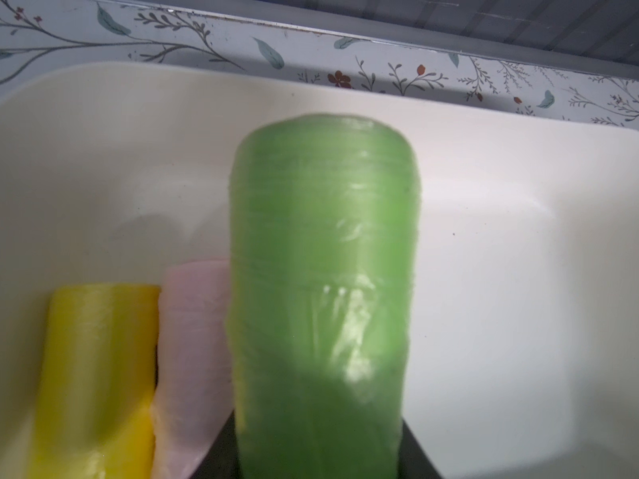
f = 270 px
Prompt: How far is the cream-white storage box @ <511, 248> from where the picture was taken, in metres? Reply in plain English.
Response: 0.217 m from the camera.

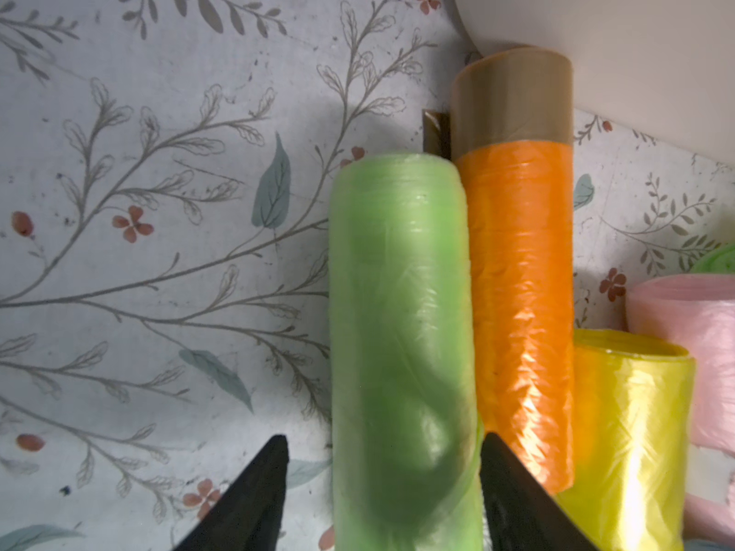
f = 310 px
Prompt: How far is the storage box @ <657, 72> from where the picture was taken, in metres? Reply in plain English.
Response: 0.107 m from the camera.

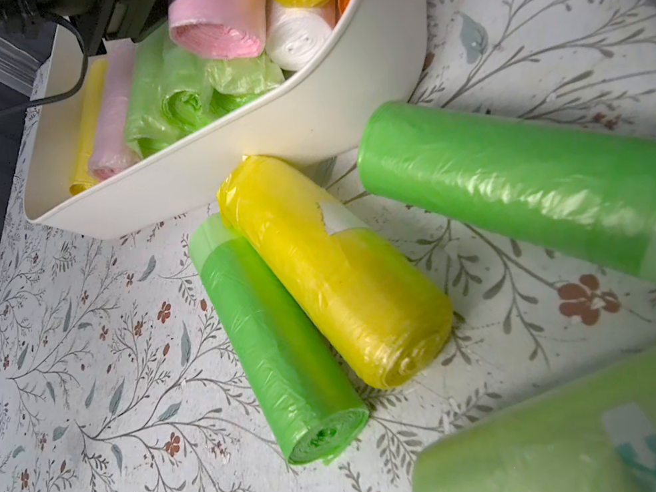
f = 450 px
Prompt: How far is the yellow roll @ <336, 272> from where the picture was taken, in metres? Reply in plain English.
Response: 0.200 m from the camera.

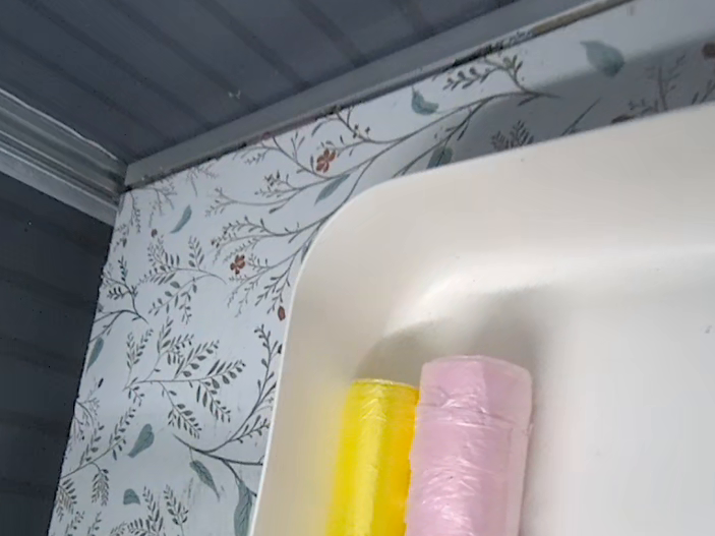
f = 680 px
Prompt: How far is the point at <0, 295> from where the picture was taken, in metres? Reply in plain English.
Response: 0.605 m from the camera.

